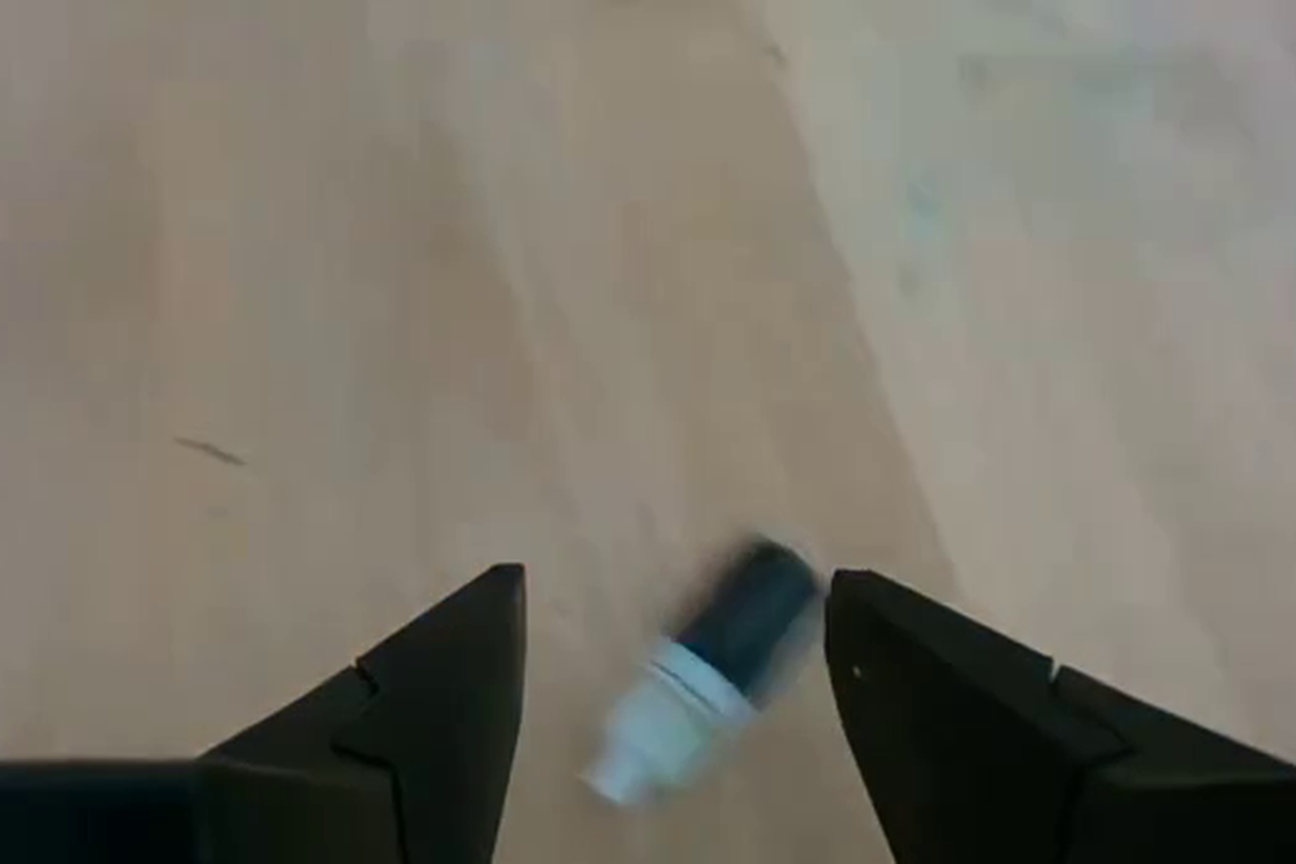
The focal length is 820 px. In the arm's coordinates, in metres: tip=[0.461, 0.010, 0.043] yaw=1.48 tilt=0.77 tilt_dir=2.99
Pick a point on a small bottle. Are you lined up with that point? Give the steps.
Small bottle: pixel (717, 666)
Spot straight below the gripper: (642, 644)
Error right in the image ≈ 0.012 m
Error up in the image ≈ -0.004 m
Image right, in the arm's axes = (cos(yaw), sin(yaw)) = (cos(1.48), sin(1.48)) = (0.091, 0.996)
Image up, in the arm's axes = (-sin(yaw), cos(yaw)) = (-0.996, 0.091)
Move = error right · image right + error up · image up = 0.012 · (0.091, 0.996) + (-0.004) · (-0.996, 0.091) = (0.005, 0.012) m
Target = tip + move = (0.461, 0.010) + (0.005, 0.012) = (0.466, 0.022) m
Distance to move = √(0.005² + 0.012²) = 0.013 m
Lined up (within 0.02 m)? 0.013 < 0.02, so yes
